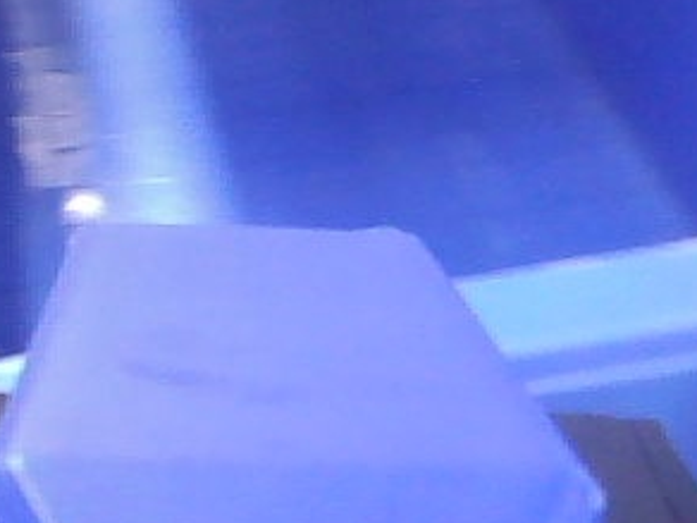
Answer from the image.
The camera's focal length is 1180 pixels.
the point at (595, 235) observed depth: 52.2 centimeters
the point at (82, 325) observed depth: 10.0 centimeters
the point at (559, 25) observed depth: 62.5 centimeters
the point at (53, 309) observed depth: 10.5 centimeters
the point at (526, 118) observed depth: 58.0 centimeters
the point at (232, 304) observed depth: 10.9 centimeters
